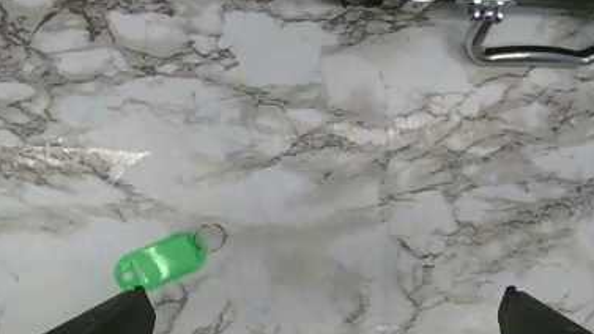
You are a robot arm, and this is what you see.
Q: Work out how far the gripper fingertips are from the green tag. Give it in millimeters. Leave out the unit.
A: 208
